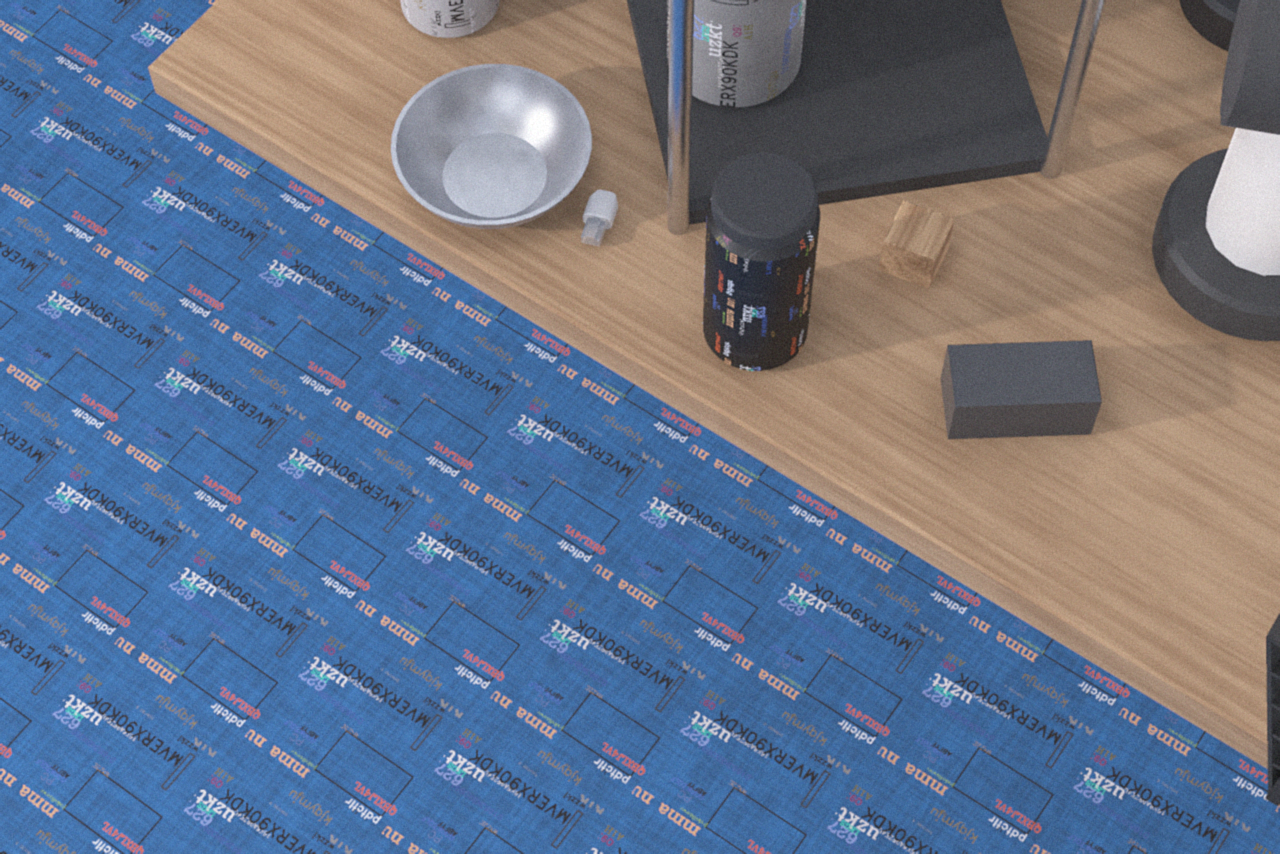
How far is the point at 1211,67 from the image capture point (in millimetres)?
1427

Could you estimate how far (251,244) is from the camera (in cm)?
238.4

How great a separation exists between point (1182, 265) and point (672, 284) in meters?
0.301

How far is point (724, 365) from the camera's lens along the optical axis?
131.7 centimetres

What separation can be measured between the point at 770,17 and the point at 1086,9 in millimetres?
187

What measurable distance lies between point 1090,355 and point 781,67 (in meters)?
0.266

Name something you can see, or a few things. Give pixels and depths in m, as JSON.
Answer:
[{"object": "bowl", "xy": [491, 145], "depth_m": 1.394}, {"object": "jar", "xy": [760, 260], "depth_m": 1.209}]

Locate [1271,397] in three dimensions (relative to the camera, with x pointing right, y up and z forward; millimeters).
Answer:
(369, 17, 1304)

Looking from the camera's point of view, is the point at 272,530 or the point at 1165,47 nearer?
the point at 1165,47

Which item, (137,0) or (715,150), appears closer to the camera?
(715,150)

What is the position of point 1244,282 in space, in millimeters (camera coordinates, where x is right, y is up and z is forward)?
(353, 84, 1303)

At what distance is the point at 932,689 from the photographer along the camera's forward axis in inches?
83.61

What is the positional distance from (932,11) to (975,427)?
308 mm

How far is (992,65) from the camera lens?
1.411 meters

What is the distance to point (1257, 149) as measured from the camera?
122.9 centimetres

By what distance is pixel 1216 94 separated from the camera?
141.6 centimetres

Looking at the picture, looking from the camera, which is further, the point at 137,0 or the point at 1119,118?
the point at 137,0

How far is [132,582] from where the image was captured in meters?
2.185
